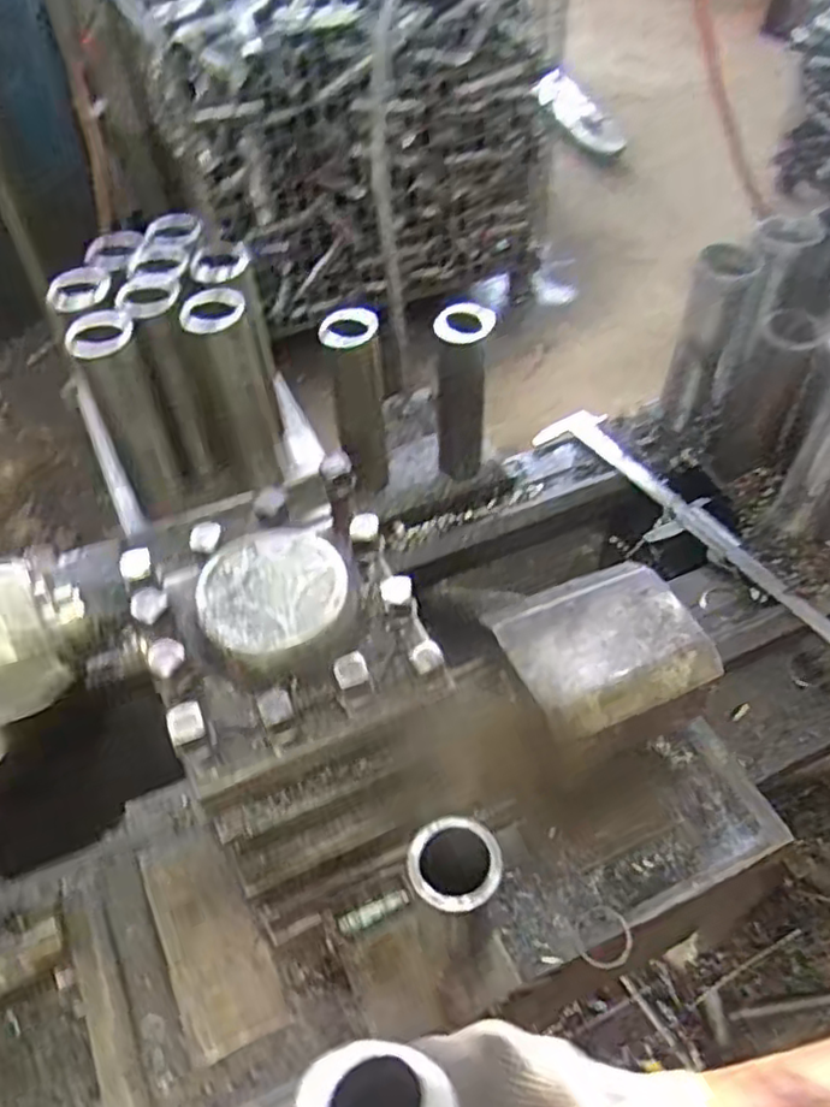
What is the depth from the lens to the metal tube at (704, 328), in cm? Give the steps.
Opposite edges: (737, 242), (664, 428)
Real size across the view ≈ 20.0 cm
Apparent size = √((737 − 664)² + (428 − 242)²) = 200 px
Focal length ≈ 820 px
Distance = focal length × real size ÷ apparent size = 820 × 20.0 ÷ 200 = 82.0 cm
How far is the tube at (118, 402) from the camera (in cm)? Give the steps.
Opposite edges: (90, 311), (160, 519)
Real size across the view ≈ 17.2 cm
Apparent size = √((160 − 90)² + (519 − 311)²) = 219 px
Distance = focal length × real size ÷ apparent size = 820 × 17.2 ÷ 219 = 64.4 cm
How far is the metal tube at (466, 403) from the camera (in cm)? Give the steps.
Opposite edges: (464, 302), (464, 480)
Real size across the view ≈ 16.4 cm
Apparent size = 480 − 302 = 178 px
Distance = focal length × real size ÷ apparent size = 820 × 16.4 ÷ 178 = 75.6 cm
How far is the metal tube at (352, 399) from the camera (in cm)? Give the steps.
Opposite edges: (346, 308), (361, 490)
Real size across the view ≈ 16.7 cm
Apparent size = √((361 − 346)² + (490 − 308)²) = 183 px
Distance = focal length × real size ÷ apparent size = 820 × 16.7 ÷ 183 = 74.8 cm
